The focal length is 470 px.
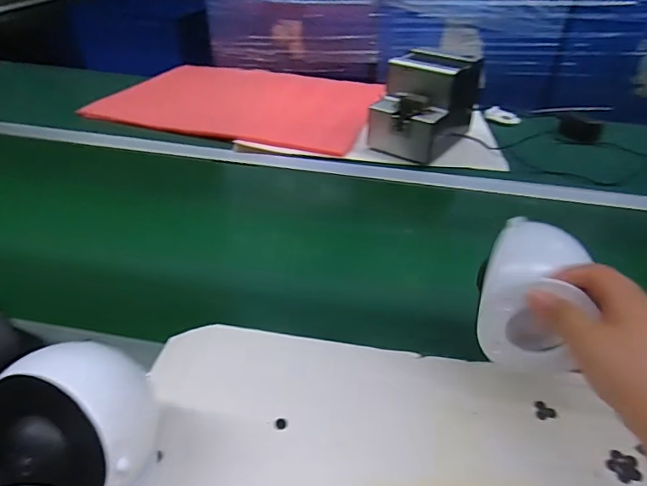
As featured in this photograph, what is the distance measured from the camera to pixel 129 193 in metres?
1.159

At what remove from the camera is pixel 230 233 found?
127.6cm

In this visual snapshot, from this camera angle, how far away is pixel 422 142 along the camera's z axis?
2.655 ft

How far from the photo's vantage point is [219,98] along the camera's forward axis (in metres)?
1.113

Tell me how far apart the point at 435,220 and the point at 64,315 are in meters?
0.885

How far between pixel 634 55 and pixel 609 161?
0.346 meters

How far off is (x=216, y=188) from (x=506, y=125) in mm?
724

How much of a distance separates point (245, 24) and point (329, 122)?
32.6 centimetres

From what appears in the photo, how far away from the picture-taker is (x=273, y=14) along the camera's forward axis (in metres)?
1.132

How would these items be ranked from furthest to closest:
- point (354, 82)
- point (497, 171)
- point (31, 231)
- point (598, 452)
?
point (354, 82), point (31, 231), point (497, 171), point (598, 452)

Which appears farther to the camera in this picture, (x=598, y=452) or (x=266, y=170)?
(x=266, y=170)

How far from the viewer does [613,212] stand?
97.3 centimetres

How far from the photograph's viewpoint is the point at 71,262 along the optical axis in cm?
106.3

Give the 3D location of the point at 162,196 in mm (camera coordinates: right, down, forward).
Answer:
(-406, -117, 1201)

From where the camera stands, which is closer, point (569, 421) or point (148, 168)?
point (569, 421)

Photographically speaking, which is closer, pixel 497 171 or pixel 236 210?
pixel 497 171

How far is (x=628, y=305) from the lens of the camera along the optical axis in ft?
0.998

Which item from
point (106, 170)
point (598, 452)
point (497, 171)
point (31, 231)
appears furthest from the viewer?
point (106, 170)

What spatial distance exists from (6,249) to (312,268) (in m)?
0.696

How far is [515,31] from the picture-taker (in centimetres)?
106.0

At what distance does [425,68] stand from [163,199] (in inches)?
28.59

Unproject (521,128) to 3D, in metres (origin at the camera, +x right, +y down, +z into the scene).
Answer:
(0.420, -0.243, 1.006)

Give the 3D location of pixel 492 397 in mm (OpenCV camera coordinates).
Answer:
(156, 143, 434)
